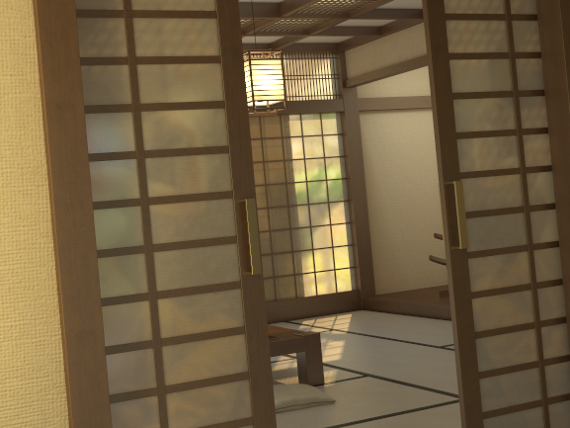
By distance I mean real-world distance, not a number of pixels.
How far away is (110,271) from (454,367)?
146 inches

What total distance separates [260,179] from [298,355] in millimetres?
3629

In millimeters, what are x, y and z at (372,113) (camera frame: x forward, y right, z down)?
(10144, 997, -1154)

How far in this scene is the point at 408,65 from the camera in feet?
29.1

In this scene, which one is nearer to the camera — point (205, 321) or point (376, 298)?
point (205, 321)

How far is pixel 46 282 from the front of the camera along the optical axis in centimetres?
299

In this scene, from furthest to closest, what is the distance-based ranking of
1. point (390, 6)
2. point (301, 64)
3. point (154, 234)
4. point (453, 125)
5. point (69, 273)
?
point (301, 64), point (390, 6), point (453, 125), point (154, 234), point (69, 273)

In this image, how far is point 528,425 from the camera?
4181 mm

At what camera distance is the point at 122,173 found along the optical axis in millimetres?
3269

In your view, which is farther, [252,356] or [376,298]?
[376,298]

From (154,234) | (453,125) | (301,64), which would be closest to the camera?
(154,234)

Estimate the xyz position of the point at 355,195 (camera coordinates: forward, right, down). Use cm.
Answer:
(991, 77, -21)

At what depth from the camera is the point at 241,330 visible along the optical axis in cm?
349

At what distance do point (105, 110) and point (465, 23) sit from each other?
1788 mm

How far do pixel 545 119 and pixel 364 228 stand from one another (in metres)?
5.69

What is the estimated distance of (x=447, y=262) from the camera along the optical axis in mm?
4004

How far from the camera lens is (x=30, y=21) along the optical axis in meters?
2.99

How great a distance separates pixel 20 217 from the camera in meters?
2.95

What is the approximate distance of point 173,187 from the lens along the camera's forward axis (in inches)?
133

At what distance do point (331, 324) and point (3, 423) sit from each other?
6.18 m

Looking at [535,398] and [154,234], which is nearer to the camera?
[154,234]

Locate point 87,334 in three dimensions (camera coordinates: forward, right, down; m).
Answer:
(3.00, -0.69, 0.42)

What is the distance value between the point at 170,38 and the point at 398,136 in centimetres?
715
